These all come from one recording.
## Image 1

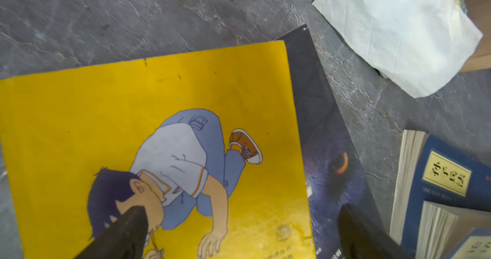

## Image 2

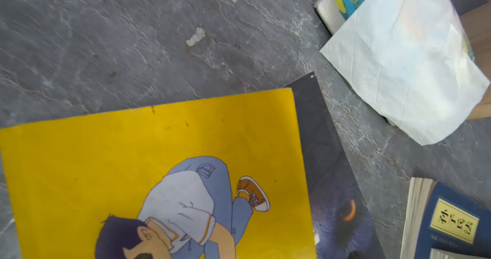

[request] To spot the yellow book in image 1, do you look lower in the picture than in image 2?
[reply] no
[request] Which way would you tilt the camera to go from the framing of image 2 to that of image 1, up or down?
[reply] down
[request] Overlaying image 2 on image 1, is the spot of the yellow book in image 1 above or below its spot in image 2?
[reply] above
